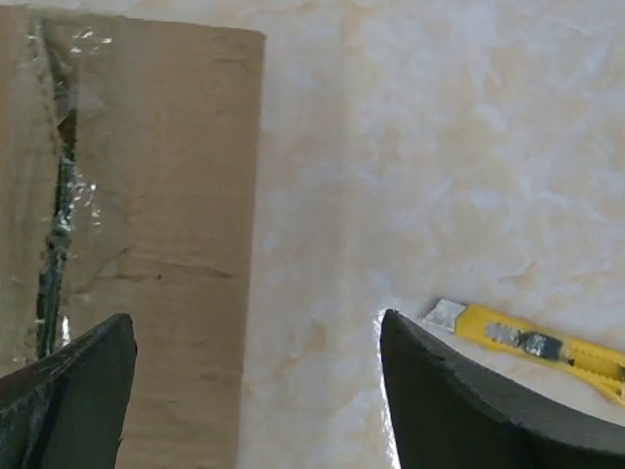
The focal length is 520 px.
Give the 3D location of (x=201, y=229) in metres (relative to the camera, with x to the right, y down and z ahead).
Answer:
(-0.048, -0.002, 0.222)

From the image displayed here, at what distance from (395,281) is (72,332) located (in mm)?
198

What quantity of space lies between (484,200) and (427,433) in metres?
0.264

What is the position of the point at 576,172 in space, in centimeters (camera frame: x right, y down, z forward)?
(17.6, -4.1, 36.3)

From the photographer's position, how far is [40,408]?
0.081 metres

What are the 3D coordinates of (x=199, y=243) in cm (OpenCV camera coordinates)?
(-4.9, 0.4, 22.1)

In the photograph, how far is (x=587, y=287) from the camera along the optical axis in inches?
13.83

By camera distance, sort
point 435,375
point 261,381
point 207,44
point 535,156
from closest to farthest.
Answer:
point 435,375
point 207,44
point 261,381
point 535,156

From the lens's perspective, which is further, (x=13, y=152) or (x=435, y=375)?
(x=13, y=152)

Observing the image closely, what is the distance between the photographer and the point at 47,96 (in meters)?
0.220

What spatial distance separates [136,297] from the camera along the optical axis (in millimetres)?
215

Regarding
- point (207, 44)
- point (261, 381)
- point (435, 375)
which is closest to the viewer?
point (435, 375)

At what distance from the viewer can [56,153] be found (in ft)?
0.716

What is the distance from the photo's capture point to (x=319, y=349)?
0.324 metres

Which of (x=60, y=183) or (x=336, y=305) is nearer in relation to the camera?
(x=60, y=183)

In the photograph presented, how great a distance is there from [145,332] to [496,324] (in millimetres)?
219

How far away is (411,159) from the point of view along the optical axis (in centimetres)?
35.0

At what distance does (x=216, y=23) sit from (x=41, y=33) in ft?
0.477

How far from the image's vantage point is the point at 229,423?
212 mm

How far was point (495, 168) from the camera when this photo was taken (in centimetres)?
35.6

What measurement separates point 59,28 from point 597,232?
34.0cm

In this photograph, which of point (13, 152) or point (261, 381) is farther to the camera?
point (261, 381)

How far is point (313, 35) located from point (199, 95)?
152 mm
